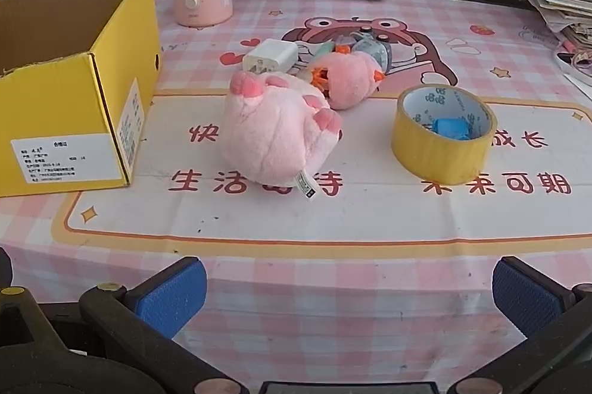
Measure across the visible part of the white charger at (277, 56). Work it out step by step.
Actual span ≈ 5.9 cm
Endpoints: (243, 56), (298, 56)
Apparent span = 298 - 243 = 55 px
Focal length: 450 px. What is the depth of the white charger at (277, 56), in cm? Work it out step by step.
Depth = focal length · actual span / apparent span = 450 · 5.9 / 55 = 48.3 cm
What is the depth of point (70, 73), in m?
0.252
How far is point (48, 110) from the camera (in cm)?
26.4
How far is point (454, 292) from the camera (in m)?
0.272
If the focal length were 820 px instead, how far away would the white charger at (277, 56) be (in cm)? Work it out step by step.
Depth = focal length · actual span / apparent span = 820 · 5.9 / 55 = 88.0 cm
